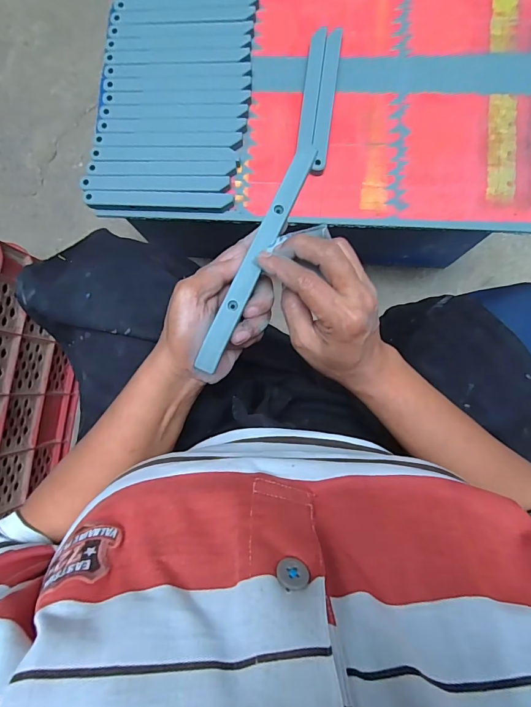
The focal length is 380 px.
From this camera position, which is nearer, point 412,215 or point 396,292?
point 412,215

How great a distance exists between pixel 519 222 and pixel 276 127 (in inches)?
13.34

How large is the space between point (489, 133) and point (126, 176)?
0.482m

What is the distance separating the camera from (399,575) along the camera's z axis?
16.9 centimetres

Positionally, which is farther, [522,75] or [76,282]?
[522,75]

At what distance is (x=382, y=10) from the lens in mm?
524

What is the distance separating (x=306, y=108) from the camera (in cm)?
50.4

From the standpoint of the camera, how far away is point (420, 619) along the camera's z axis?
0.512 feet

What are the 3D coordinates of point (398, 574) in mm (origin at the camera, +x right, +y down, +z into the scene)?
(59, 98, 169)

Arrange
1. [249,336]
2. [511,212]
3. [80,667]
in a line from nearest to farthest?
[80,667] → [249,336] → [511,212]

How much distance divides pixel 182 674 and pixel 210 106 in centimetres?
59.3

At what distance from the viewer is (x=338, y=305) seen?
0.263 meters

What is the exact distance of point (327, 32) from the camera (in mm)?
519

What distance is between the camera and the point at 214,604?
0.160 meters

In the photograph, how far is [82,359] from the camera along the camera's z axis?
384 millimetres

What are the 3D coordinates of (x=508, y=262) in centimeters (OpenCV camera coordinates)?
(49.0, -18.4, 77.6)

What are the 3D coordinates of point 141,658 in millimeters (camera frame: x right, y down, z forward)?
(-45, 111, 140)

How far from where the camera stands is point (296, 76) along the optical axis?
1.724 ft

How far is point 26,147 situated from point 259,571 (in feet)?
3.440

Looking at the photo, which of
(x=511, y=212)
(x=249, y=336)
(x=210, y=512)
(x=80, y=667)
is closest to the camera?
(x=80, y=667)

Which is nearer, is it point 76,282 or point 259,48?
point 76,282

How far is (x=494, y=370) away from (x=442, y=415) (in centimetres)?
10.9

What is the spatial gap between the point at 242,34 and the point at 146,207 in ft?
0.889
